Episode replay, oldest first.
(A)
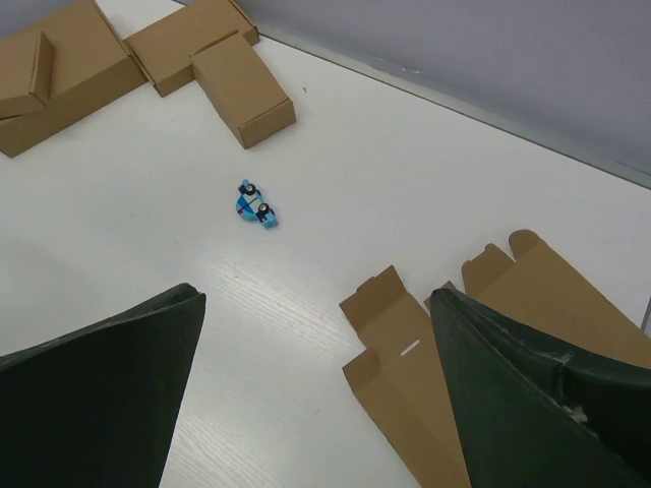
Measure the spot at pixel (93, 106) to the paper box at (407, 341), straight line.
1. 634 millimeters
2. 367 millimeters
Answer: 1.
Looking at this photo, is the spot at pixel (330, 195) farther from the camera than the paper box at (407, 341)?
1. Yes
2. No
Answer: 1.
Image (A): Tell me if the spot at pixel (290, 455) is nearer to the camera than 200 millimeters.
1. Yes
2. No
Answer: 2.
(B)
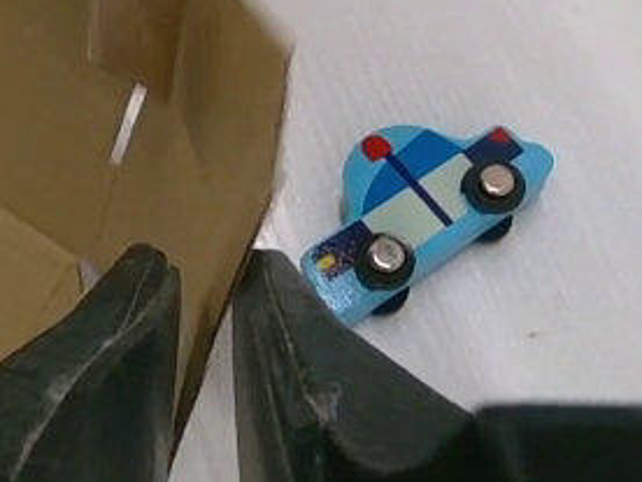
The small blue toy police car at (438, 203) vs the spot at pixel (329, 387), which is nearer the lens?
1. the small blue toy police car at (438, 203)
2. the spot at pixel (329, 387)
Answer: 2.
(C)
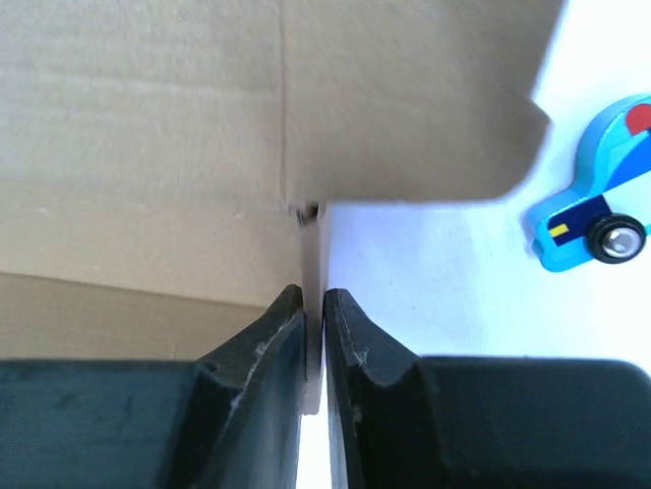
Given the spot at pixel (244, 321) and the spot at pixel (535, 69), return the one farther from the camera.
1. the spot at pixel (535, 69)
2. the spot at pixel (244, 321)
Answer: 2.
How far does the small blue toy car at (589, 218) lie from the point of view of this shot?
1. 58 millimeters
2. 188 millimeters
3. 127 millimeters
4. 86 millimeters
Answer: 3.
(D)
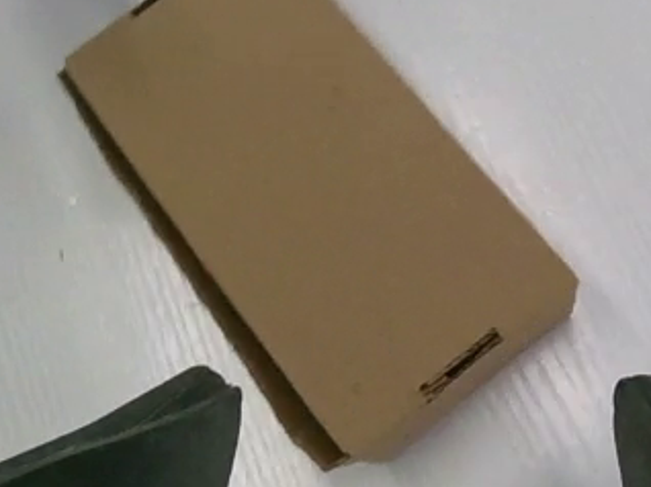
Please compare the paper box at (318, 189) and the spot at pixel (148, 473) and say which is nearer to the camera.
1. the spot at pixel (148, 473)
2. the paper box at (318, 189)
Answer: 1.
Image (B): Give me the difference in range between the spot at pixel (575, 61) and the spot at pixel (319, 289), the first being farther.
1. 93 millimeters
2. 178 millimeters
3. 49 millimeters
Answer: 3.
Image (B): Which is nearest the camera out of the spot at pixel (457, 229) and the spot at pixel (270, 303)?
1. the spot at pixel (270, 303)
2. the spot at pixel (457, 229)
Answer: 1.
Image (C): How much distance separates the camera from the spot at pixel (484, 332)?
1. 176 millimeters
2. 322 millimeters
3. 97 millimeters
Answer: 1.
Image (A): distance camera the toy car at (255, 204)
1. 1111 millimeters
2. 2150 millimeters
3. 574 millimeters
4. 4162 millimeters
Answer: 3.
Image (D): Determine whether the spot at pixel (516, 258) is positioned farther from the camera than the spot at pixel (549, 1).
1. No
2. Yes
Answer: 1.
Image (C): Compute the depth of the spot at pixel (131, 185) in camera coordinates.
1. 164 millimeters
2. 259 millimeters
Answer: 1.
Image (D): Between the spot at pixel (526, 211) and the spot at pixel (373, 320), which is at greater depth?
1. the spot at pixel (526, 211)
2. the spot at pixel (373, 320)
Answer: 1.
